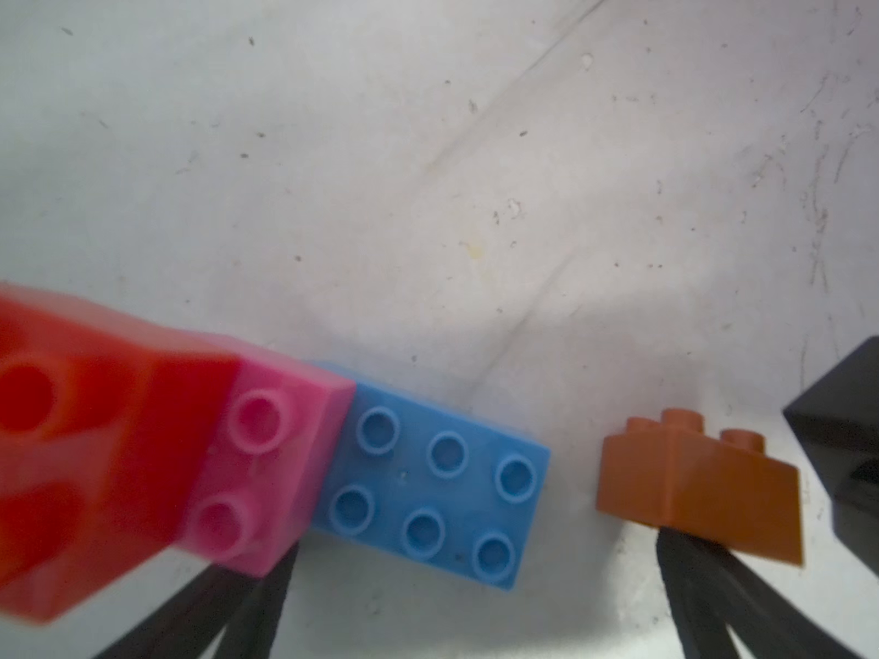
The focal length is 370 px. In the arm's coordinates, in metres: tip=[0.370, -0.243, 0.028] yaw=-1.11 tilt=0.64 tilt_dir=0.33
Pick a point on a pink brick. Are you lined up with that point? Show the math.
Pink brick: pixel (250, 509)
Where the gripper would land if lowered vertically: (481, 534)
Offset right in the picture ≈ -0.039 m
Offset up in the picture ≈ 0.018 m
Picture right, in the arm's axes = (cos(yaw), sin(yaw)) = (cos(-1.11), sin(-1.11)) = (0.445, -0.896)
Picture up, in the arm's axes = (-sin(yaw), cos(yaw)) = (0.896, 0.445)
Move = offset right × picture right + offset up × picture up = -0.039 × (0.445, -0.896) + 0.018 × (0.896, 0.445) = (-0.001, 0.043) m
Target = tip + move = (0.370, -0.243) + (-0.001, 0.043) = (0.369, -0.200) m
Distance to move = √((-0.001)² + 0.043²) = 0.043 m
Lined up (within 0.02 m)? 0.043 ≥ 0.02, so no
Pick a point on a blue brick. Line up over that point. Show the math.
Blue brick: pixel (433, 481)
Where the gripper would land if lowered vertically: (481, 534)
Offset right in the picture ≈ -0.012 m
Offset up in the picture ≈ 0.016 m
Picture right, in the arm's axes = (cos(yaw), sin(yaw)) = (cos(-1.11), sin(-1.11)) = (0.445, -0.896)
Picture up, in the arm's axes = (-sin(yaw), cos(yaw)) = (0.896, 0.445)
Move = offset right × picture right + offset up × picture up = -0.012 × (0.445, -0.896) + 0.016 × (0.896, 0.445) = (0.009, 0.018) m
Target = tip + move = (0.370, -0.243) + (0.009, 0.018) = (0.379, -0.225) m
Distance to move = √(0.009² + 0.018²) = 0.02012 m
Lined up already (within 0.02 m)? 0.02012 ≥ 0.02, so no
